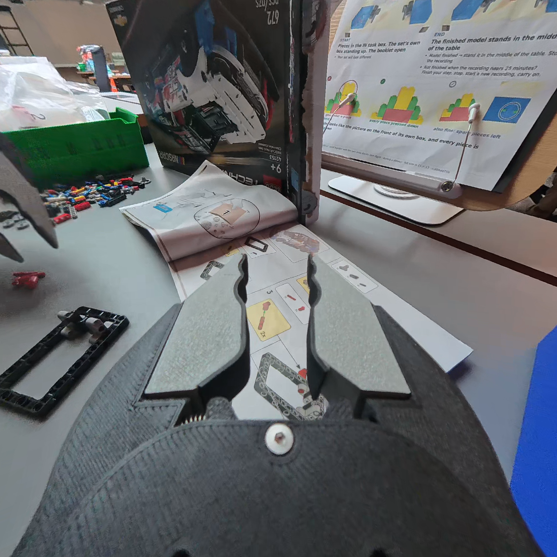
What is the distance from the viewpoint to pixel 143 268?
28.9 cm

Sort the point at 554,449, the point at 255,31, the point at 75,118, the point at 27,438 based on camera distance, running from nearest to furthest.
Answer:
1. the point at 554,449
2. the point at 27,438
3. the point at 255,31
4. the point at 75,118

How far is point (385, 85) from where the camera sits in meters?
0.32

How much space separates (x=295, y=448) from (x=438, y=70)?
0.42 meters

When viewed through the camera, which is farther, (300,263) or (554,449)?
(300,263)

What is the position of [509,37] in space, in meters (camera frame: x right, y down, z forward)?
(0.243, -0.253, 0.246)

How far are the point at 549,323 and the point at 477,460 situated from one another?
26.9cm

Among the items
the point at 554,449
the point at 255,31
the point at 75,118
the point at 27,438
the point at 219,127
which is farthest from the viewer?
the point at 75,118

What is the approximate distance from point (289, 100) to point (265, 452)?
0.34 m

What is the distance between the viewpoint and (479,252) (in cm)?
30.2

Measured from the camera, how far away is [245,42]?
0.947 feet

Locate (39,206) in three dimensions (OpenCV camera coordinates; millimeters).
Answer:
(-252, -75, 246)

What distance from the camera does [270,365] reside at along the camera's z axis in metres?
0.19

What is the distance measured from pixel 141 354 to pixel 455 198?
0.35 metres

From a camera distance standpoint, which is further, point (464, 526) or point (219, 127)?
point (219, 127)

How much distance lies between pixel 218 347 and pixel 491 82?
392 millimetres

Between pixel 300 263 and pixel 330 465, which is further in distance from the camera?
pixel 300 263

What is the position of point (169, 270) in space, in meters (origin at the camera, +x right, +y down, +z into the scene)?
(-0.132, -0.009, 0.284)

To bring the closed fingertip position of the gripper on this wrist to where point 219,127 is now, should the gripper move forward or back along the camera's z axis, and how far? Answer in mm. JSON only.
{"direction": "forward", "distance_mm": 242}

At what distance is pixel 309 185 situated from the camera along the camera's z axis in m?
0.30

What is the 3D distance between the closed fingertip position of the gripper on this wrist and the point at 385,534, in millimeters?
129

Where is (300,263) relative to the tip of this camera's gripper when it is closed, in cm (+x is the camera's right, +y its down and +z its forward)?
(2.6, -0.4, 12.9)

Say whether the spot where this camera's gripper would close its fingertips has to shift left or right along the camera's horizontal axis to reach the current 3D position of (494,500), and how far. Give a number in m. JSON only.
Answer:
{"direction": "right", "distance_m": 0.042}

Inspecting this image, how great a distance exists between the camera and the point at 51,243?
253 millimetres

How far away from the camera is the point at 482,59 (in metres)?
0.26

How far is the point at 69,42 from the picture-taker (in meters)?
4.94

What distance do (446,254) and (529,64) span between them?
7.93 inches
